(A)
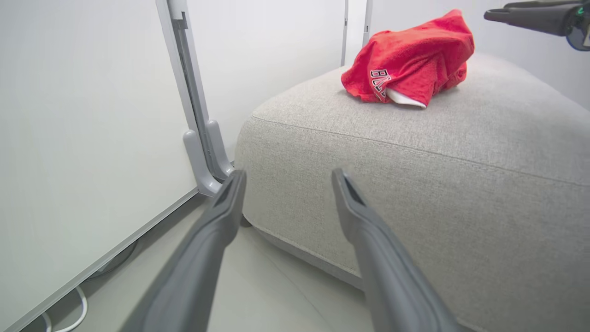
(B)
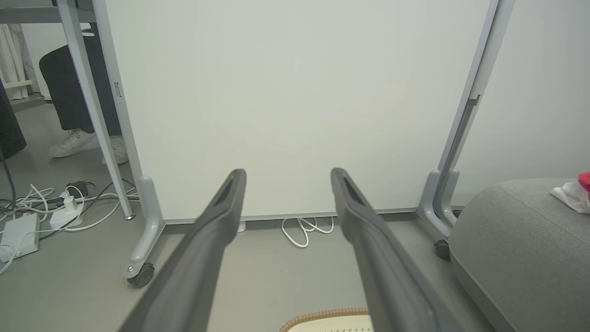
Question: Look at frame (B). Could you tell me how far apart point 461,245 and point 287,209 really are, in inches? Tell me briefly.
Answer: distance from point 461,245 to point 287,209 is roughly 20.2 in

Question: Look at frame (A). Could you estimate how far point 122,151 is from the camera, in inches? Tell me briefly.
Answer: The camera depth at point 122,151 is 17.5 in.

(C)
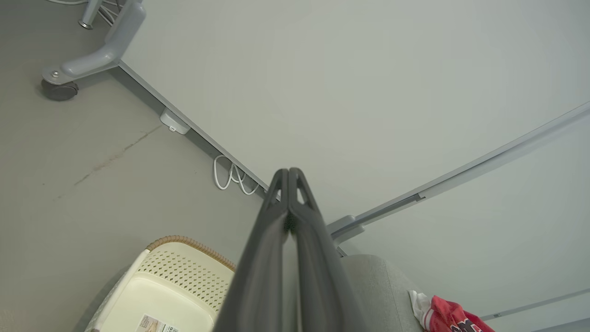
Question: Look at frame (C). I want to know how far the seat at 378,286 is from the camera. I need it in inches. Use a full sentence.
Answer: The estimated depth of the seat at 378,286 from the camera is 23.3 in.

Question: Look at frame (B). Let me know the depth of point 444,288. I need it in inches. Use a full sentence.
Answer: By my estimate, point 444,288 is 25.2 in from the camera.

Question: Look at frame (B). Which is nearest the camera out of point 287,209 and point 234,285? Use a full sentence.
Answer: In the depth comparison of point 287,209 and point 234,285, the closer one is point 234,285.

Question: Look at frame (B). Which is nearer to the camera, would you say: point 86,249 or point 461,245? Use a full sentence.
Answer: When point 86,249 and point 461,245 are compared by distance to the camera, the closer is point 461,245.

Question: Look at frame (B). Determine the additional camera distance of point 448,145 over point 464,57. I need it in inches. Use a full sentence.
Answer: From the camera, point 448,145 is more distant than point 464,57 by 4.9 in.

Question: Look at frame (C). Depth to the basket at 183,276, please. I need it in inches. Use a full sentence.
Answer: Measured from the camera, the basket at 183,276 is 19.0 in away.

